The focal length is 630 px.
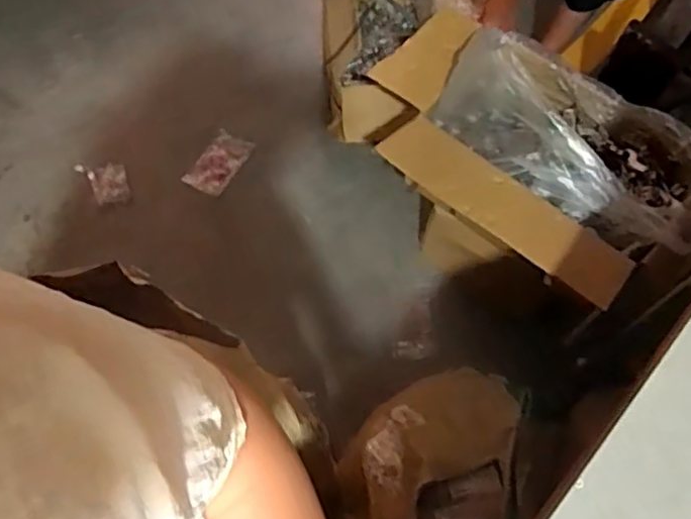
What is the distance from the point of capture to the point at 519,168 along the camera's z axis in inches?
41.90

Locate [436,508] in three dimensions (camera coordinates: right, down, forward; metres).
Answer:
(0.145, 0.395, 1.004)

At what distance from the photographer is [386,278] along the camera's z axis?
1404 mm

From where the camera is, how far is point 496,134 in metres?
1.054

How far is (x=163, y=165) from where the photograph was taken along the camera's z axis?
1582 mm

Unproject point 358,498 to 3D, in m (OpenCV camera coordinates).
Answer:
(0.022, 0.415, 1.100)

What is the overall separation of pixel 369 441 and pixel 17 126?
1.243 meters

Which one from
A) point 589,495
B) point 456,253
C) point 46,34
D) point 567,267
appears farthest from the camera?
point 46,34

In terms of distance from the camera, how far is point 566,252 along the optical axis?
0.981 metres

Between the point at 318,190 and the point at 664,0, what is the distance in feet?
2.959

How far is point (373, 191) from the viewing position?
1.490 meters

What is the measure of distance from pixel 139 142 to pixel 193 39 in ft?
1.131

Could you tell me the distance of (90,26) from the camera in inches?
70.01

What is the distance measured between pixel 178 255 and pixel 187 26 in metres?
0.685

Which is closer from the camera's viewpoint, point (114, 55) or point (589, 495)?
point (589, 495)

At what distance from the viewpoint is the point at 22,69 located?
1728mm

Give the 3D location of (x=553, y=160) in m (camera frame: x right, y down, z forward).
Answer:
(0.331, -0.158, 1.006)

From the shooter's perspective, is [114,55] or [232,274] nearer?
[232,274]

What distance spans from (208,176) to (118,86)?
0.385 m

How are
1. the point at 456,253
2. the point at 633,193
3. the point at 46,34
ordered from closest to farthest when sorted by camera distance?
the point at 633,193, the point at 456,253, the point at 46,34

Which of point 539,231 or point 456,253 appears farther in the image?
point 456,253

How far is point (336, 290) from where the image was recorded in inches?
56.15

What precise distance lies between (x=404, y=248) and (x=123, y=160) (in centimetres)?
73.9
